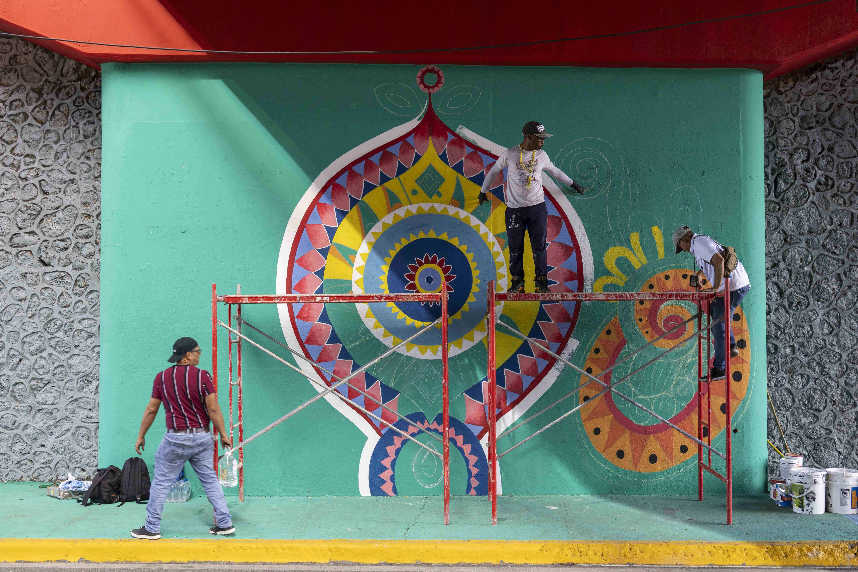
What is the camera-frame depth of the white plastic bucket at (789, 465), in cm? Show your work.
Edge pixels: (787, 453), (787, 479)
Real size parallel to the image plane ~ 26.6 cm
Apparent size = 479 - 453 = 26 px
Focal length ~ 660 px
Depth = focal length * real size / apparent size = 660 * 26.6 / 26 = 675.2 cm
